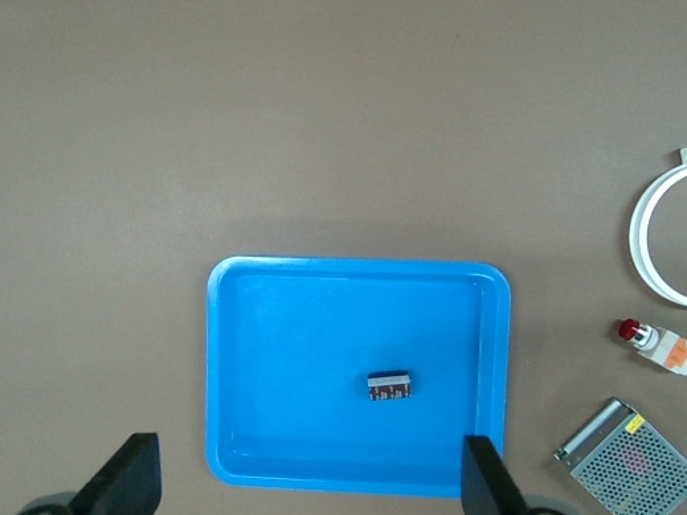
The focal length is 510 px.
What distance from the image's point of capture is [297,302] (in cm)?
59.4

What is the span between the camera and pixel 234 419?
59.9 cm

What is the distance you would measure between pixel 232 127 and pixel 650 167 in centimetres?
47.6

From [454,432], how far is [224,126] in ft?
1.45

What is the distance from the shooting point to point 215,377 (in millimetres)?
572

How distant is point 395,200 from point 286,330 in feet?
0.64

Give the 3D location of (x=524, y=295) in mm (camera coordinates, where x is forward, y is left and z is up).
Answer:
(585, -207, -44)

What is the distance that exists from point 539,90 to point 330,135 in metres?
0.24

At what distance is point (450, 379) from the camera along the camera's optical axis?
589mm

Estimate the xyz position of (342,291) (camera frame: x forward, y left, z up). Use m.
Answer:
(0.592, 0.002, -0.040)

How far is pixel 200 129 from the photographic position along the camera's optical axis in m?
0.59

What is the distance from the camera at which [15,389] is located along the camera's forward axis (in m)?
0.61

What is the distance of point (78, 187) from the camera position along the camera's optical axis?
602mm

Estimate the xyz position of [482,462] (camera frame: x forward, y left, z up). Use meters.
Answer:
(0.131, -0.036, -0.053)

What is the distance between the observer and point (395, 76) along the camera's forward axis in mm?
584

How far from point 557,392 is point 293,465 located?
0.32m

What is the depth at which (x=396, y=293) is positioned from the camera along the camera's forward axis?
59.0 cm

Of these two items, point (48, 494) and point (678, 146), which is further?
point (48, 494)

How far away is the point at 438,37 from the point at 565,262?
292 millimetres
